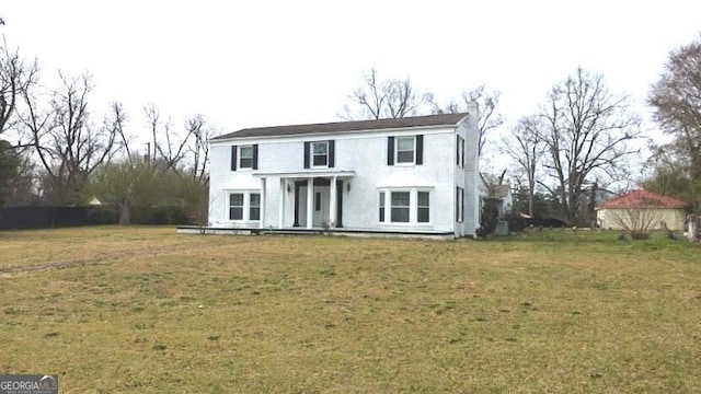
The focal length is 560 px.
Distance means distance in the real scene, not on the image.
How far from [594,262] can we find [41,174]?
47.8 meters

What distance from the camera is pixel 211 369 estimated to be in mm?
4820

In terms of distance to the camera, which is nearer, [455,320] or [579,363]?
[579,363]

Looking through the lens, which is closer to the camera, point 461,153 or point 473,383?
point 473,383

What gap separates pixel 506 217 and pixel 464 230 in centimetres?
1152

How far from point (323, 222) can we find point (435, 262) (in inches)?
480

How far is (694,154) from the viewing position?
24.9 metres

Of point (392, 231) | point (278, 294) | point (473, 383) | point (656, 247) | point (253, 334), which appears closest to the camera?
point (473, 383)

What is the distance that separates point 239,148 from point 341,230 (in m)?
8.05

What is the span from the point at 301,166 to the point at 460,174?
7459mm

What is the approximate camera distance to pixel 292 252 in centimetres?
1549

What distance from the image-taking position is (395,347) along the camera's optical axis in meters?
5.64

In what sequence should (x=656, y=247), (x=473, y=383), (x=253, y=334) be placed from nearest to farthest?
(x=473, y=383) < (x=253, y=334) < (x=656, y=247)

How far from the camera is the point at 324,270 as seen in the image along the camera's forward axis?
38.2 ft

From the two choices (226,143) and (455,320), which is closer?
(455,320)

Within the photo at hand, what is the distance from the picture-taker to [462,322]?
690 centimetres

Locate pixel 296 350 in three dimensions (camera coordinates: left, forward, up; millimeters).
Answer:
(537, 5508, -1523)

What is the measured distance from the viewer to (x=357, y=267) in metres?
12.2

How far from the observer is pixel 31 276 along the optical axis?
10602 mm

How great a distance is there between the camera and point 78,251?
52.4 feet

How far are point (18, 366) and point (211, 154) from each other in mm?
24581

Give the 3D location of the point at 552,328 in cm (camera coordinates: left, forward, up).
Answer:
(-238, 655, -155)

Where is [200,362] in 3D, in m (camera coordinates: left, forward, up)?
(1.35, 5.04, -1.50)
